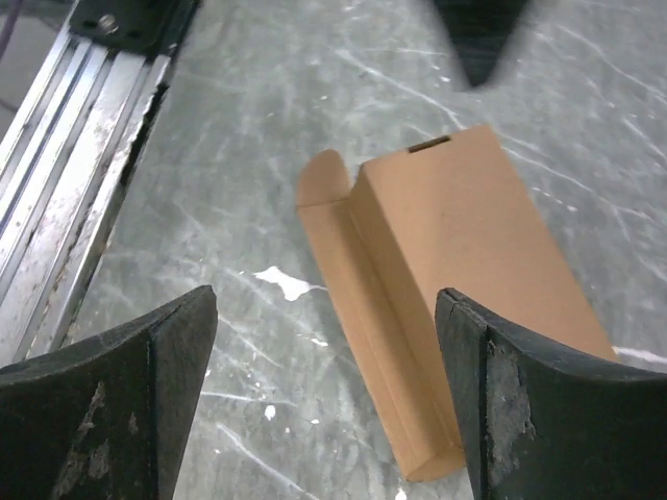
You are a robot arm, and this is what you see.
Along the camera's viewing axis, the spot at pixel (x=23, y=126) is 29.5 cm out.
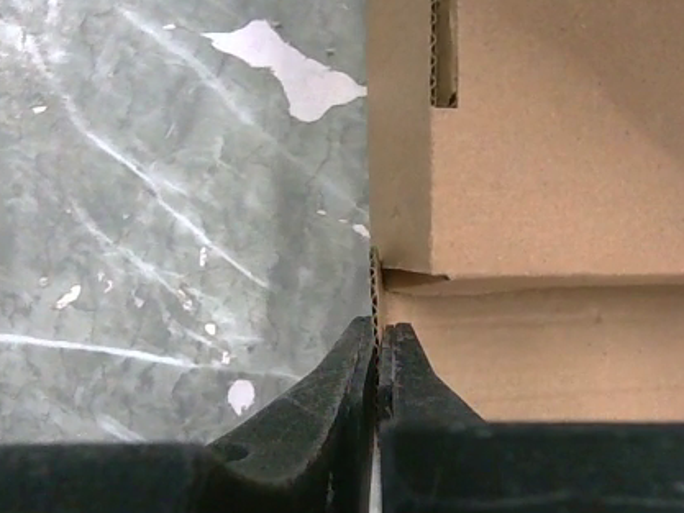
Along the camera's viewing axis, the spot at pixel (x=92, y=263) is 15.8 cm out.
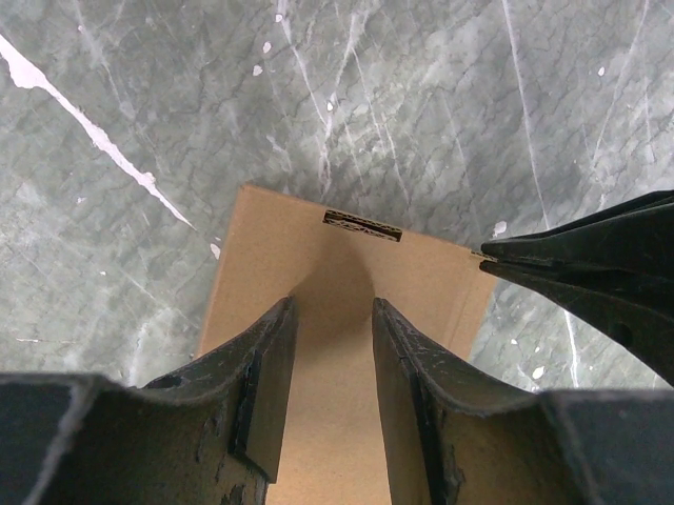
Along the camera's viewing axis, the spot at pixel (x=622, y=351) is 25.7 cm out.
